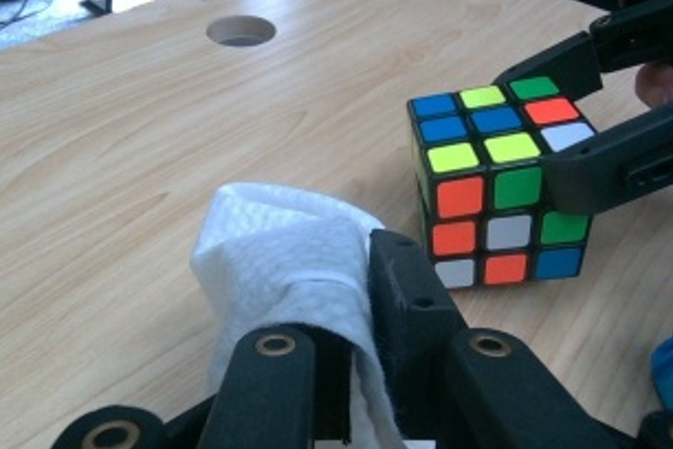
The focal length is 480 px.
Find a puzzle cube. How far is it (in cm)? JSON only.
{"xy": [500, 238], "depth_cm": 16.7}
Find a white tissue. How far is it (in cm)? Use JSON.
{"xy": [280, 260], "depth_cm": 9.8}
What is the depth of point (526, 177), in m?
0.150
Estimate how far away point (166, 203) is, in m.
0.225
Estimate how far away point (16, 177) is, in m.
0.233
